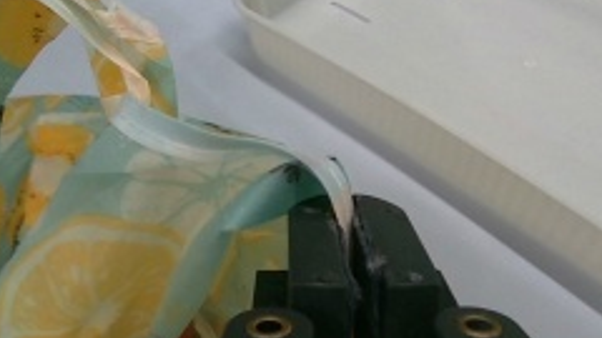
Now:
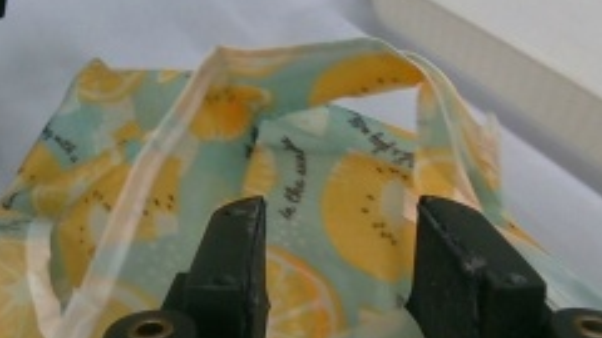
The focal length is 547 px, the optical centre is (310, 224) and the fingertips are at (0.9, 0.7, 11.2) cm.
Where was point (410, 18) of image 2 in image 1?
[280, 57]
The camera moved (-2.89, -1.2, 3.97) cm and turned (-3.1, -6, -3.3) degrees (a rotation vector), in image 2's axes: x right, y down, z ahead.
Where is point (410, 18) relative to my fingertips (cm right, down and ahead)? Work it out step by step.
Match in image 1: (280, 57)
Lens distortion: small
With the camera's turn undone = (280, 57) rotated by (3.1, 6, 3.3) degrees = (348, 24)
Shift in x = 348 - 410 = -62 px
Pixels from centre = 348 - 310 = 38 px
Depth = (focal length * move right - pixels from centre * move ahead) / shift = (547 * (-2.89) - 38 * 3.97) / (-62) = (-1580.83 - 150.86) / (-62) = -1731.69 / (-62) = 27.9 cm
Right of the camera = (x - centre x) * depth / focal length = (410 - 310) * 27.9 / 547 = 5.1 cm
Down from the camera = (y - centre y) * depth / focal length = (18 - 224) * 27.9 / 547 = -10.5 cm
From the fingertips = (right, down, depth) - fingertips = (5.1, -10.5, 27.9) - (0.9, 0.7, 11.2) = (4.2, -11.2, 16.7) cm
Between the fingers? no
